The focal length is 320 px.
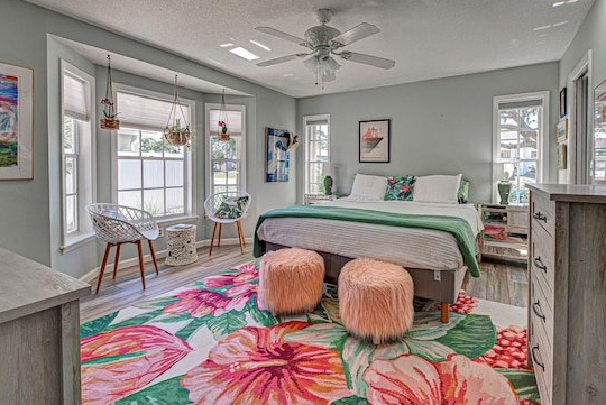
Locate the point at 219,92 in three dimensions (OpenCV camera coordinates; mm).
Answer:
(-1248, -1667, 4858)

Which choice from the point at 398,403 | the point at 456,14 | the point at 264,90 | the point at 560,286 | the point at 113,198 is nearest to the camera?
the point at 560,286

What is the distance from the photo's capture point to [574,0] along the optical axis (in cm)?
237

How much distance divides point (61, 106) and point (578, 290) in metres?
3.95

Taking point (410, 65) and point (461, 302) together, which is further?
point (410, 65)

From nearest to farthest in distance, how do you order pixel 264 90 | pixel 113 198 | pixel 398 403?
pixel 398 403
pixel 113 198
pixel 264 90

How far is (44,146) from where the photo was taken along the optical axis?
2.87m

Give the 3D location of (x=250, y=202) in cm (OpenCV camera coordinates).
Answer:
(-81, -1, 512)

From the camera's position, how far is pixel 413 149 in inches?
192

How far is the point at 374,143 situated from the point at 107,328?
4260 millimetres

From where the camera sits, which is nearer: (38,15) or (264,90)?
(38,15)

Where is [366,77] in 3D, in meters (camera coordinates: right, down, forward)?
(0.95, -1.84, 4.62)

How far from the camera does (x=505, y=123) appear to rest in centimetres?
420

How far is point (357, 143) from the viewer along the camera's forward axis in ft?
17.8

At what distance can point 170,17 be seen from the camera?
2.86 meters

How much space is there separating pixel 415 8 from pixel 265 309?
111 inches

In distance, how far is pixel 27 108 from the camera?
2.74 meters

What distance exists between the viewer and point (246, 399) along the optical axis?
5.65 ft

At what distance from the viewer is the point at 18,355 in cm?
76

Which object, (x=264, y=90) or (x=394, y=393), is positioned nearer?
(x=394, y=393)

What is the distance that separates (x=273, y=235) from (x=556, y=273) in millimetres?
2399

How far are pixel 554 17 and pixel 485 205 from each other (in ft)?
7.05

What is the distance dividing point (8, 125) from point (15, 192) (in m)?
0.54
